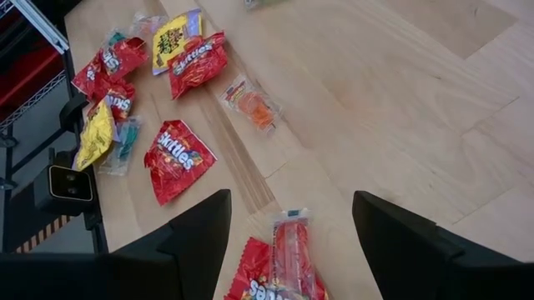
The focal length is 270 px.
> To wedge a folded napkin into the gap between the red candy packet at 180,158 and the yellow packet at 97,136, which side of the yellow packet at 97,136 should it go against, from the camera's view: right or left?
Right.
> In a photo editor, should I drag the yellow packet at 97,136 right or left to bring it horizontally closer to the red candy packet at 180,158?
Right.
